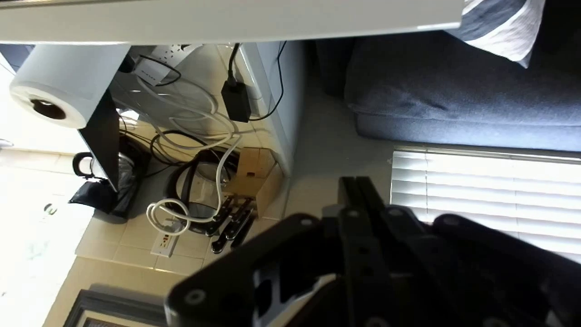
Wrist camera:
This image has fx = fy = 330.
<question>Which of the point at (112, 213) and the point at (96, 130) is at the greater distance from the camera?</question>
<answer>the point at (112, 213)</answer>
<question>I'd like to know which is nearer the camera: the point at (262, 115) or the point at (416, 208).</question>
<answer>the point at (262, 115)</answer>
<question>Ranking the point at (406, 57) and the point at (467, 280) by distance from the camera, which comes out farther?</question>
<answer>the point at (406, 57)</answer>
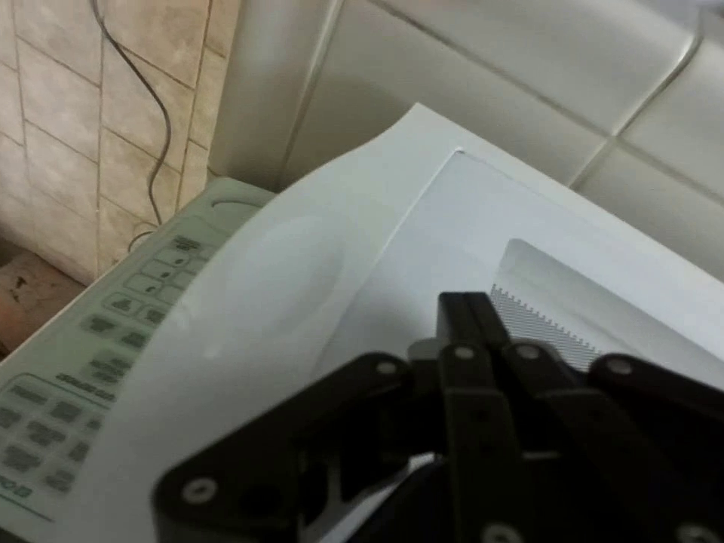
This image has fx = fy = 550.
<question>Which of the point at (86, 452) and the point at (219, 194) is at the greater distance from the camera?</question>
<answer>the point at (219, 194)</answer>
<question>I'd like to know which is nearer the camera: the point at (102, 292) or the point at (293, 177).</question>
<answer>the point at (102, 292)</answer>
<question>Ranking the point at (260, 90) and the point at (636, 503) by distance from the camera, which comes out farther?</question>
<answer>the point at (260, 90)</answer>
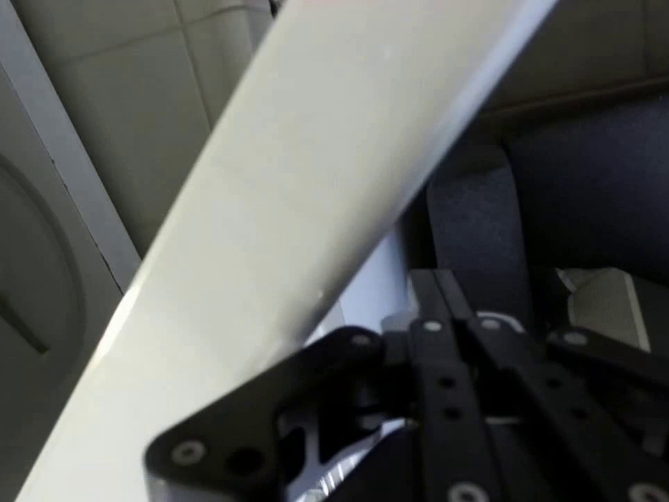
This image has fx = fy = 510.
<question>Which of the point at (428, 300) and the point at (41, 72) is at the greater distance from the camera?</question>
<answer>the point at (41, 72)</answer>
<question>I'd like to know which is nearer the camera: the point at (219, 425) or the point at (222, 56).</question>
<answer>the point at (219, 425)</answer>
